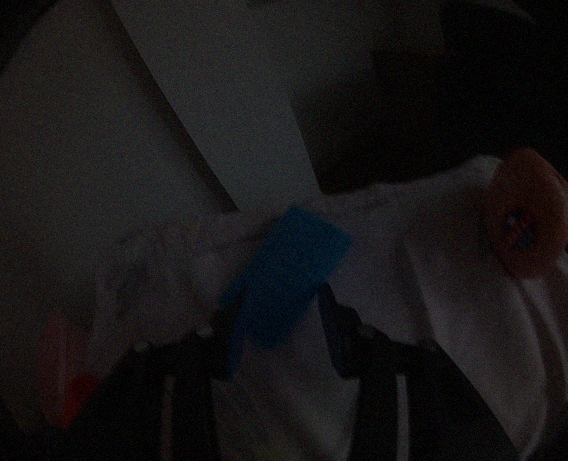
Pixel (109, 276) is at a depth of 227 millimeters.
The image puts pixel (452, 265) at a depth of 107 millimeters.
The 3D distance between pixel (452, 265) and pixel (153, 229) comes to 301 millimeters.
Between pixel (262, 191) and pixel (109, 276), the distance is 486 millimeters.
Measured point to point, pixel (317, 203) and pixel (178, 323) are 151 millimeters apart.
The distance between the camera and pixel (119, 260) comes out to 228 millimeters.
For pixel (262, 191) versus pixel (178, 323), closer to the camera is pixel (178, 323).
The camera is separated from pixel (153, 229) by 238 millimeters.
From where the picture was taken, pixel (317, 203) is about 167 millimeters away.
